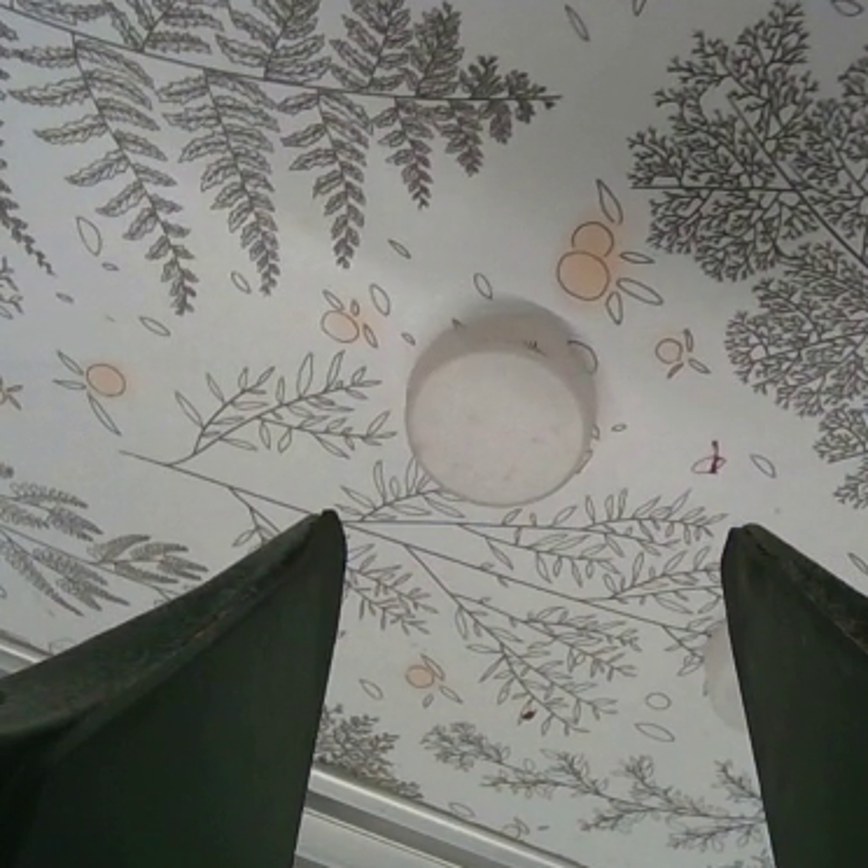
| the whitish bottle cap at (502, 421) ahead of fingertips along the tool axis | 38 millimeters |
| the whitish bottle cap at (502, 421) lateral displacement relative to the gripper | 6 millimeters left |
